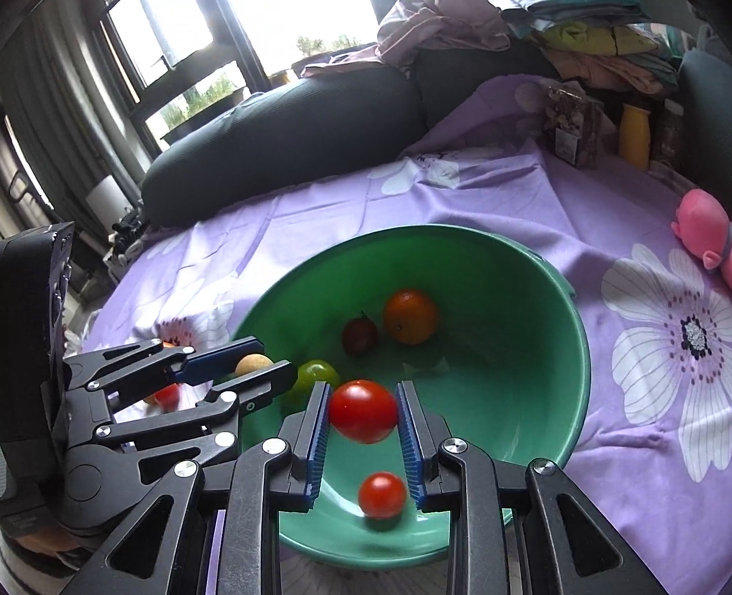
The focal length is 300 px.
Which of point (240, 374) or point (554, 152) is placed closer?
point (240, 374)

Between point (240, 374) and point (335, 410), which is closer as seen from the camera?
point (335, 410)

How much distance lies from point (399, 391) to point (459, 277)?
117 mm

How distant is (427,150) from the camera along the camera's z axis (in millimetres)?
477

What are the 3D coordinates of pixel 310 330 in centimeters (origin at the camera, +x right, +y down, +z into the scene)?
(-4.4, 2.6, 23.3)

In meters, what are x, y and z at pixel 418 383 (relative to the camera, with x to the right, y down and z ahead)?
(0.037, 0.060, 0.202)

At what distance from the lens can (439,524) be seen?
4.76 inches

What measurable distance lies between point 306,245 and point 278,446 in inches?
12.67

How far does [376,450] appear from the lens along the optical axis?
0.177 m

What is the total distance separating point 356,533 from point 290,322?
0.503ft

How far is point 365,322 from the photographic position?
0.763 ft

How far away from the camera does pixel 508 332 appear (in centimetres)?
17.8

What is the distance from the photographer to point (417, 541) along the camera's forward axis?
0.107 meters

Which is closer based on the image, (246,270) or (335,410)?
(335,410)

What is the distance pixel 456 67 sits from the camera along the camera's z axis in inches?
15.91

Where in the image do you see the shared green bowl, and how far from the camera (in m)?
(577,349), 0.107 m

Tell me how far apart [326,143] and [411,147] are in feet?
0.521

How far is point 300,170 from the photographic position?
546 mm
